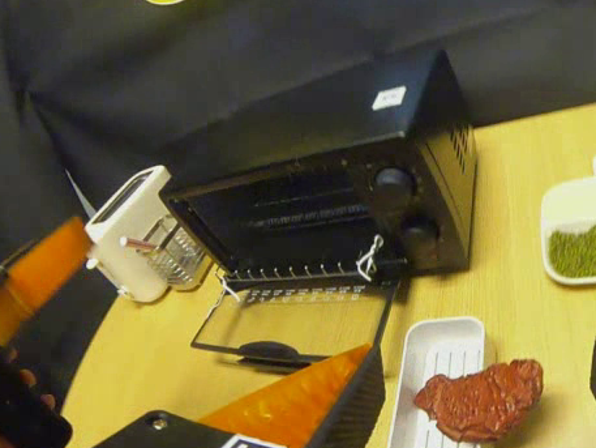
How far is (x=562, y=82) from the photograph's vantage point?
0.49 m

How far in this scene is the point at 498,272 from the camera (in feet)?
1.28

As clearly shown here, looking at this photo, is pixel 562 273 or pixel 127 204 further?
pixel 127 204

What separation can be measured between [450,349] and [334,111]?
0.29m

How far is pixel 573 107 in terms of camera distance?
0.51m

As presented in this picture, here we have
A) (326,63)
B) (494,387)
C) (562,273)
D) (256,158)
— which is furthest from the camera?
(326,63)

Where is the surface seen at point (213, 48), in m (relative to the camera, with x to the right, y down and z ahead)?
(-0.185, -0.343, 0.707)

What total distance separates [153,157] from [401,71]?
67.4 cm

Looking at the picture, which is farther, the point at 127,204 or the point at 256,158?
the point at 127,204

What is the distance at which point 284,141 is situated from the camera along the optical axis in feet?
1.42

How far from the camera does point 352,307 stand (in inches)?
17.57

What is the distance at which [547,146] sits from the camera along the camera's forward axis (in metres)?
0.49

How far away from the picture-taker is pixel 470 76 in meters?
0.55

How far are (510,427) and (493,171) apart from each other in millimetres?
400

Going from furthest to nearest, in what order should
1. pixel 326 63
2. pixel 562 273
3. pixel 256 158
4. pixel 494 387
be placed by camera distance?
pixel 326 63
pixel 256 158
pixel 562 273
pixel 494 387

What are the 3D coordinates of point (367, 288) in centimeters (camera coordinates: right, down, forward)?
(7.2, 7.9, 44.7)

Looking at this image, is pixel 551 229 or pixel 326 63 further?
pixel 326 63

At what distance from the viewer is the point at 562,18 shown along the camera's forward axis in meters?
0.43

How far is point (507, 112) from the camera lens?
56.4 centimetres

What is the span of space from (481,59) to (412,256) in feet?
1.19

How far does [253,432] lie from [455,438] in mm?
209

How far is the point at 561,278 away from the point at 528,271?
0.153ft

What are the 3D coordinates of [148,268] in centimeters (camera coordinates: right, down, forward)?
(-27.8, 9.3, 71.3)
